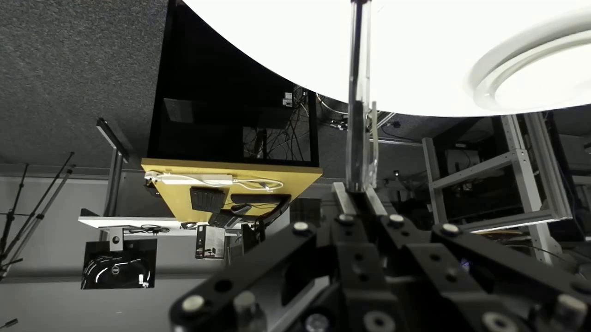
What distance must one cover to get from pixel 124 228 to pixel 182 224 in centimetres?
46.8

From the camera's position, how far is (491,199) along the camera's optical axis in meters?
2.042

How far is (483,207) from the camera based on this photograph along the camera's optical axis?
2.086 m

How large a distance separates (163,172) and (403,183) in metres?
2.684

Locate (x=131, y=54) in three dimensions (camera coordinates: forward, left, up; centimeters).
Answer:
(167.9, 82.5, 56.9)

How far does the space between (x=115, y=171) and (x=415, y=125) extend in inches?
92.22

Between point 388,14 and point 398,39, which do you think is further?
point 398,39

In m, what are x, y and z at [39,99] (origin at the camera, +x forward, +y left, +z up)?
(2.026, 1.549, 0.411)

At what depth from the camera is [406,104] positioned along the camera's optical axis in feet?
2.223

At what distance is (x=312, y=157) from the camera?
1178mm

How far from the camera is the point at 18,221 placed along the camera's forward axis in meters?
2.934

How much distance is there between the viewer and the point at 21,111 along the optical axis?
2.153 meters

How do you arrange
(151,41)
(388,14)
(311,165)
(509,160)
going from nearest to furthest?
(388,14) → (311,165) → (151,41) → (509,160)

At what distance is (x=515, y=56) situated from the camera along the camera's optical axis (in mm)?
534

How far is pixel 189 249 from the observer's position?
3317mm

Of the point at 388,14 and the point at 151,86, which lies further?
the point at 151,86

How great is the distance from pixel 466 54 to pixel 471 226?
1.234 meters
